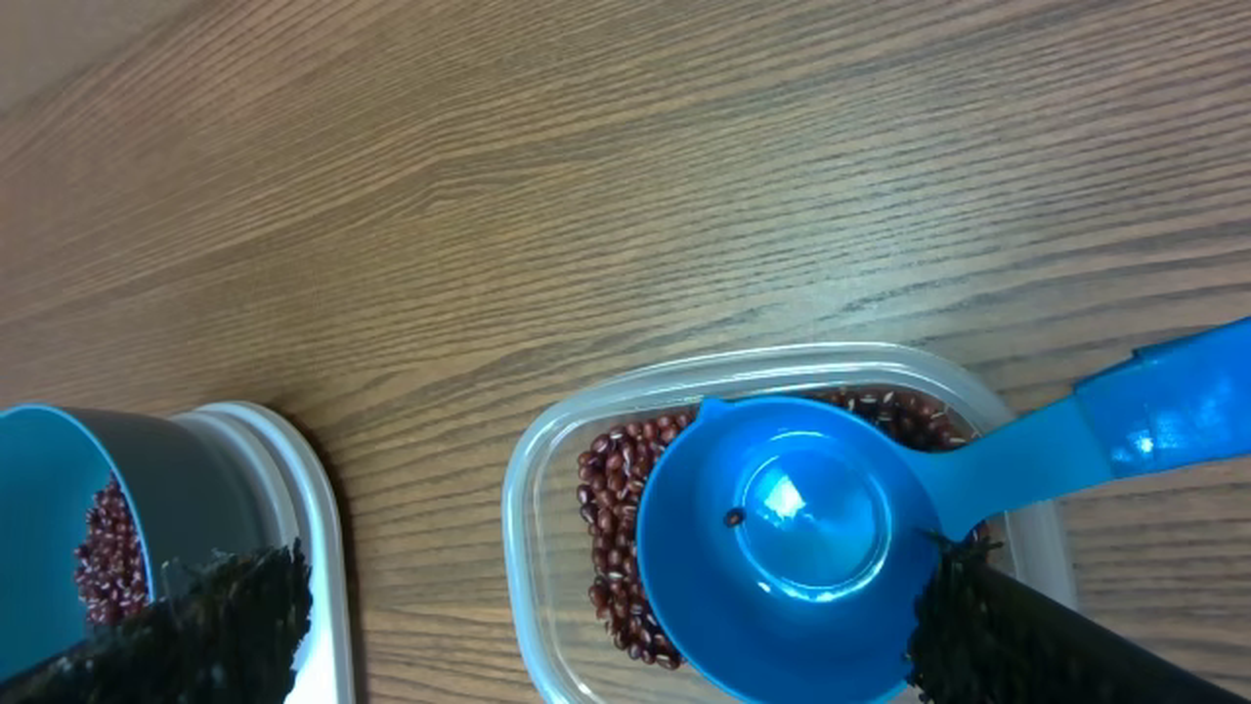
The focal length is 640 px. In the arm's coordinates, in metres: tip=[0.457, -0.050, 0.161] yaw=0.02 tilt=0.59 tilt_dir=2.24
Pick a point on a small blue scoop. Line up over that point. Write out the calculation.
Small blue scoop: at (792, 511)
Where the gripper would land: (756, 469)
Offset right in the picture ≈ 0.011 m
Offset up in the picture ≈ -0.012 m
Picture right, in the arm's axes = (cos(yaw), sin(yaw)) = (cos(0.02), sin(0.02)) = (1.000, 0.020)
Picture up, in the arm's axes = (-sin(yaw), cos(yaw)) = (-0.020, 1.000)
Move = offset right × picture right + offset up × picture up = 0.011 × (1.000, 0.020) + (-0.012) × (-0.020, 1.000) = (0.011, -0.012) m
Target = tip + move = (0.457, -0.050) + (0.011, -0.012) = (0.468, -0.062) m
Distance to move = √(0.011² + (-0.012)²) = 0.016 m
Lined up to begin with (within 0.02 m)? 0.016 < 0.02, so yes
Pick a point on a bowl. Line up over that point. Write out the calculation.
Bowl: at (667, 382)
Where the gripper would land: (756, 469)
Offset right in the picture ≈ -0.023 m
Offset up in the picture ≈ 0.027 m
Picture right, in the arm's axes = (cos(yaw), sin(yaw)) = (cos(0.02), sin(0.02)) = (1.000, 0.020)
Picture up, in the arm's axes = (-sin(yaw), cos(yaw)) = (-0.020, 1.000)
Move = offset right × picture right + offset up × picture up = -0.023 × (1.000, 0.020) + 0.027 × (-0.020, 1.000) = (-0.024, 0.027) m
Target = tip + move = (0.457, -0.050) + (-0.024, 0.027) = (0.433, -0.023) m
Distance to move = √((-0.024)² + 0.027²) = 0.036 m
Lined up to begin with (within 0.02 m)? 0.036 ≥ 0.02, so no
